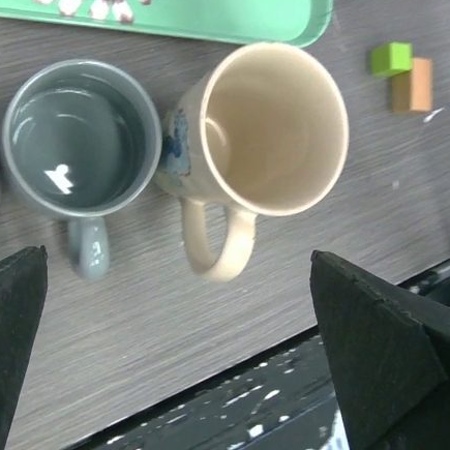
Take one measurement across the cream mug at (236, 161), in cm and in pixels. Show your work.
Actual size ≈ 13.1 cm
Opposite edges: (181, 211), (330, 77)
Size in the image = sqrt((330 - 181)^2 + (211 - 77)^2) = 200 px
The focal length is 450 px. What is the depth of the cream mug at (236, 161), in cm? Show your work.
Distance = focal length * actual size / size in the image = 450 * 13.1 / 200 = 29.5 cm
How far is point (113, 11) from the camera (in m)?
0.34
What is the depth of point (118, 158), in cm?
34.2
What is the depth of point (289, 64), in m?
0.25
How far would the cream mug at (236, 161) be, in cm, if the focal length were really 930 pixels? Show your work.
Distance = focal length * actual size / size in the image = 930 * 13.1 / 200 = 60.9 cm
